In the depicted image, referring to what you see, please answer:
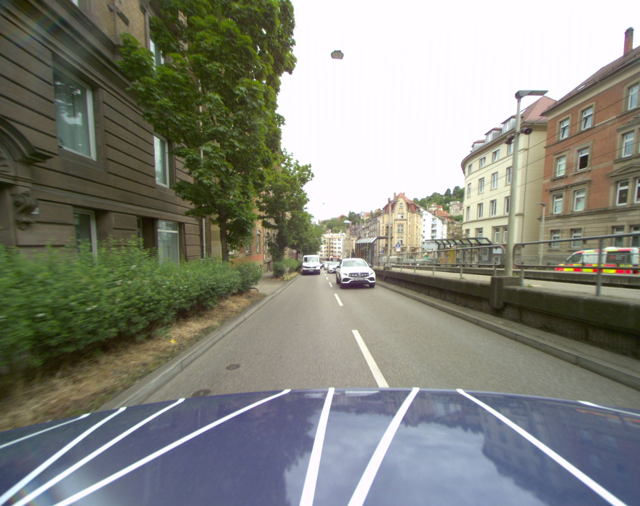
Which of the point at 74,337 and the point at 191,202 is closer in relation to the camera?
the point at 74,337

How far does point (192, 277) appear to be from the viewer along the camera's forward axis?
5.41 m

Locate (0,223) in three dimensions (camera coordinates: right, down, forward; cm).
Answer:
(-580, -52, 488)

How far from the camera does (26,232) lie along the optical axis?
5.16m

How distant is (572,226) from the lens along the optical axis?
21394mm

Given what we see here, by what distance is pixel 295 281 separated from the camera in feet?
65.3

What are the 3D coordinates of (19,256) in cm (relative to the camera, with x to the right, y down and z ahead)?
(-576, 9, 511)

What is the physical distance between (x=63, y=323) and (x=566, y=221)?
1257 inches

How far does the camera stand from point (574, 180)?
21367 millimetres

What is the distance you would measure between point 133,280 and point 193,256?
8.43 metres

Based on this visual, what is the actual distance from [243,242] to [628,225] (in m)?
26.8

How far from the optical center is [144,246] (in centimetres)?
925

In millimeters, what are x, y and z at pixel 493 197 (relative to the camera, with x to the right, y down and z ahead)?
(22756, -7223, 31870)

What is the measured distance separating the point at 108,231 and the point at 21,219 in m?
2.09

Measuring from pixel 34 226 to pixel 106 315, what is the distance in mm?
4247

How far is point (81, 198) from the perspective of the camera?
6542 millimetres

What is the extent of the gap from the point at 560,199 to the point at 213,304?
3112cm

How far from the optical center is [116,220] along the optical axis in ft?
24.4

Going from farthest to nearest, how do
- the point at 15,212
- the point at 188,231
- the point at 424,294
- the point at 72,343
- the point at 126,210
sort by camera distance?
1. the point at 188,231
2. the point at 424,294
3. the point at 126,210
4. the point at 15,212
5. the point at 72,343

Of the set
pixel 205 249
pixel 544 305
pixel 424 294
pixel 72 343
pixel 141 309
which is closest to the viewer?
pixel 72 343

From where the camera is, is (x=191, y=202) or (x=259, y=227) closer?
(x=191, y=202)

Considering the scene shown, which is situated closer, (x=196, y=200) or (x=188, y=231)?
(x=196, y=200)

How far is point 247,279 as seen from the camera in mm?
8794
